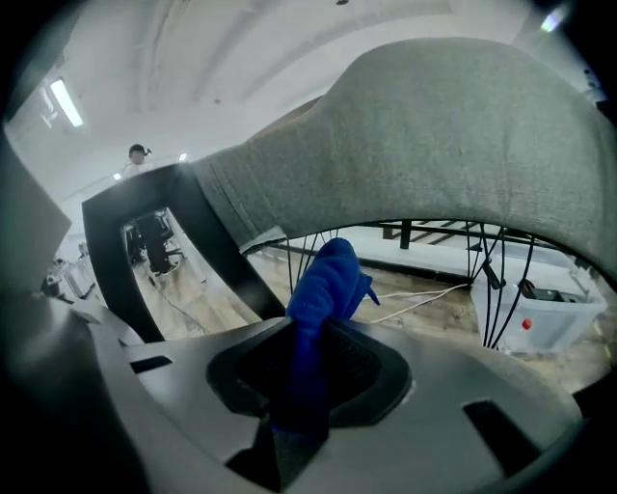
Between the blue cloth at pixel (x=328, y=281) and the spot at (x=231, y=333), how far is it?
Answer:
8.0 centimeters
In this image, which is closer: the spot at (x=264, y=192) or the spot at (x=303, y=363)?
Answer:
the spot at (x=303, y=363)
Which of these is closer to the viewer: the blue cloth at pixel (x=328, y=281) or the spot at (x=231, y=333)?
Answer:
the spot at (x=231, y=333)
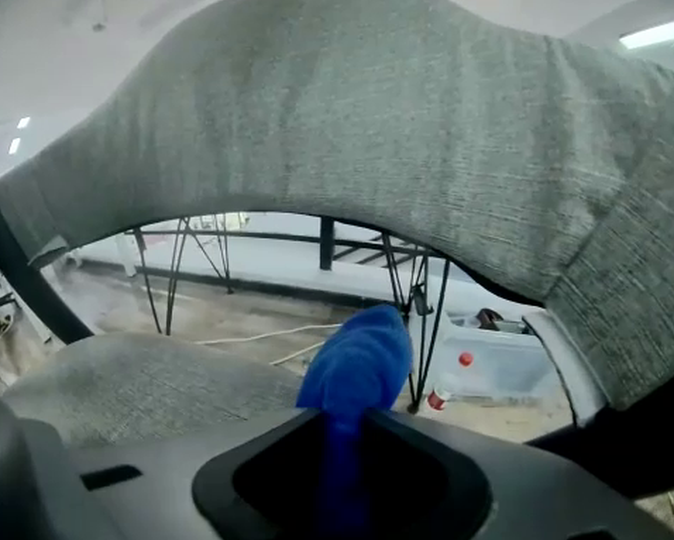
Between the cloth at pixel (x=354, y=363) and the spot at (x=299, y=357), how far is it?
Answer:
63.8 centimeters
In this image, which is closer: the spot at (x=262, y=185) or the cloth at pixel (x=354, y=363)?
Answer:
the cloth at pixel (x=354, y=363)
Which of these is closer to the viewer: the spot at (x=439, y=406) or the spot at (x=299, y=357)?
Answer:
the spot at (x=439, y=406)
